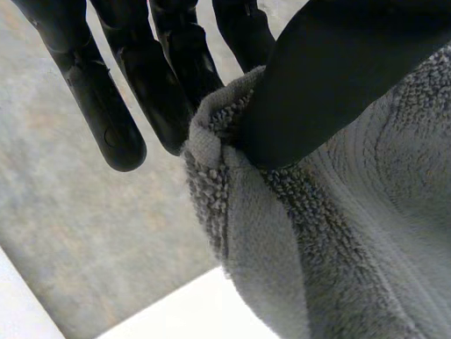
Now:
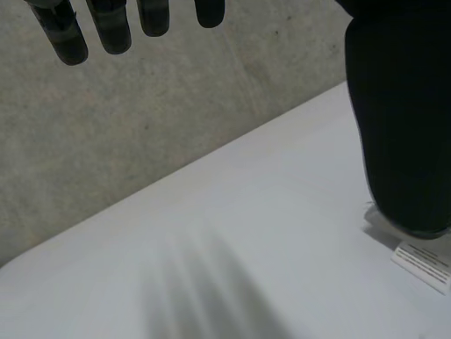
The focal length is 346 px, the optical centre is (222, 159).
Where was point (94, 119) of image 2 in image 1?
[164, 213]
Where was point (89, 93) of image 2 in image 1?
[161, 191]
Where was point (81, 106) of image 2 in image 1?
[153, 203]
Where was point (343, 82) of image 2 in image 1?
hidden
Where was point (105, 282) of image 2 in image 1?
out of view
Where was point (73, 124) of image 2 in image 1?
[146, 218]
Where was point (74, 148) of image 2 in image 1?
[147, 239]
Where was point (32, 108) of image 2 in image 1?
[114, 207]
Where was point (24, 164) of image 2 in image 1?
[105, 255]
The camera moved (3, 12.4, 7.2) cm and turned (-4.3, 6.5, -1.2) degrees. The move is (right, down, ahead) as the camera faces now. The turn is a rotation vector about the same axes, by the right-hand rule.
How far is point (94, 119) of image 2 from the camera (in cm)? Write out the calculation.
Match in image 1: (164, 213)
Lens distortion: small
Corrected for the turn = (164, 213) rotated by (4.3, -6.5, 1.2) degrees = (122, 186)
Disparity in y = 186 - 119 = 67 px
Pixels from centre = 186 - 159 = 27 px
Depth = (focal length · move down - pixels from centre · move ahead) / disparity = (346 · 12.4 - 27 · 7.2) / 67 = (4290.4 - 194.4) / 67 = 4096 / 67 = 61.1 cm
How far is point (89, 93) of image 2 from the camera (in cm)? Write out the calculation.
Match in image 1: (161, 191)
Lens distortion: small
Corrected for the turn = (161, 191) rotated by (4.3, -6.5, 1.2) degrees = (119, 164)
Disparity in y = 164 - 93 = 71 px
Pixels from centre = 164 - 159 = 5 px
Depth = (focal length · move down - pixels from centre · move ahead) / disparity = (346 · 12.4 - 5 · 7.2) / 71 = (4290.4 - 36) / 71 = 4254.4 / 71 = 59.9 cm
